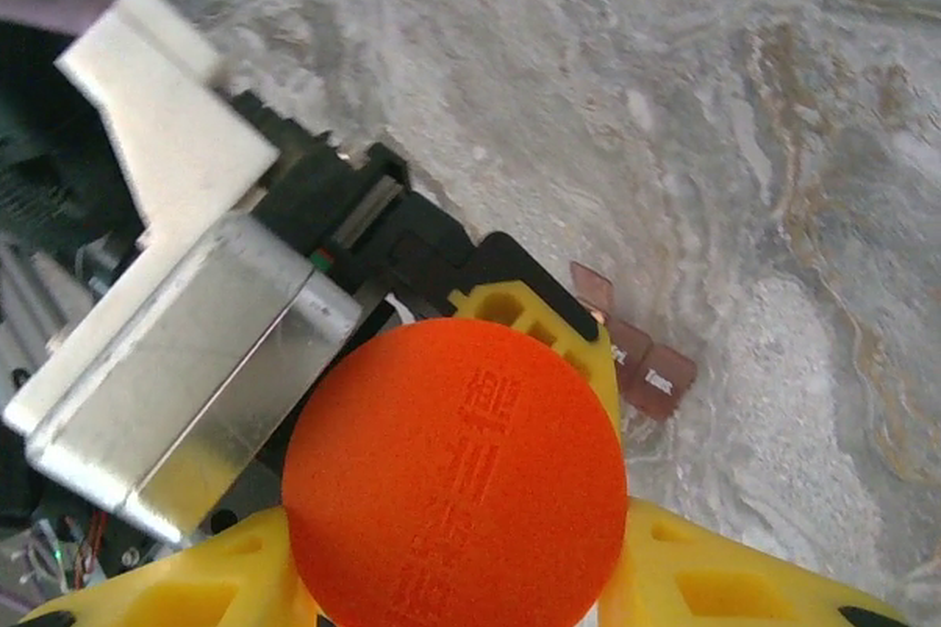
What is the separation between the fingertips and the round cap @ [454, 468]?
A. 61 millimetres B. 16 millimetres C. 31 millimetres
Answer:
B
